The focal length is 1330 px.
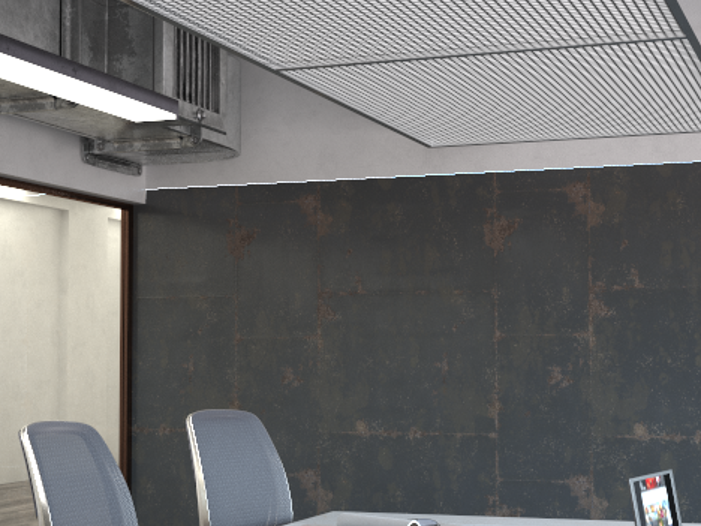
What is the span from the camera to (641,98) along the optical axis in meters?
4.84

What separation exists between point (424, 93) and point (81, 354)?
4540 mm

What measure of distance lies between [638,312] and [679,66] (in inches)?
150

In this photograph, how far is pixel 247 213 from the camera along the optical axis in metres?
8.96

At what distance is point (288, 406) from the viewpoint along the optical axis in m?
8.75

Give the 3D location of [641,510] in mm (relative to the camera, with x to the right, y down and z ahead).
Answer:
(803, 681, 3609)

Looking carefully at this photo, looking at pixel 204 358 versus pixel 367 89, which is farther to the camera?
pixel 204 358

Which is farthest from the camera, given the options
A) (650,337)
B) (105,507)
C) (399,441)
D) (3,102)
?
(399,441)

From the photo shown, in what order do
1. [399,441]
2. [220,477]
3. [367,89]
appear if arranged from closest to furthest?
[367,89]
[220,477]
[399,441]

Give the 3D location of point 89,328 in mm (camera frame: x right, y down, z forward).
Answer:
(-1702, 432, 8779)

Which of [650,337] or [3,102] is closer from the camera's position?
[3,102]

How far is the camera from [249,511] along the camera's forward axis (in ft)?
16.8

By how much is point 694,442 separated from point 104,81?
4194mm

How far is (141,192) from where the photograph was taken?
9.21m

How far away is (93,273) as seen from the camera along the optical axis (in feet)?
29.0

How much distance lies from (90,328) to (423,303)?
219 centimetres

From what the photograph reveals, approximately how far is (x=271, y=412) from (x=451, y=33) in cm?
522

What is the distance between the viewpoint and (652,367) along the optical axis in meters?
7.89

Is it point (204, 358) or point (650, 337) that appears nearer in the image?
point (650, 337)

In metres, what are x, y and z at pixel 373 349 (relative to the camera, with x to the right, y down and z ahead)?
(0.15, 0.56, 8.57)

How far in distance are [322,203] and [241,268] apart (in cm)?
72

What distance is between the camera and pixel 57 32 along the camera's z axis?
6.66 m

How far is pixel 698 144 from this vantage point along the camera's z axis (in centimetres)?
788
